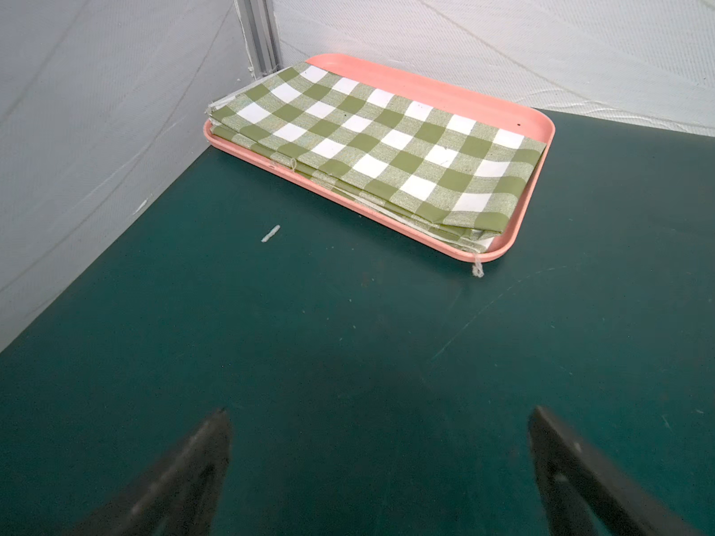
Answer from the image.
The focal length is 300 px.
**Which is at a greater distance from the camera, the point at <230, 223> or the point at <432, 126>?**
point at <432, 126>

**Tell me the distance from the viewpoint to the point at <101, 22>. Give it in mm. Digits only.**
268

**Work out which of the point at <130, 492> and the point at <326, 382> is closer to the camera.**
point at <130, 492>

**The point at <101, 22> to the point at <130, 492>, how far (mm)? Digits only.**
356

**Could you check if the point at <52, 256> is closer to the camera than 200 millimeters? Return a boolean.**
false

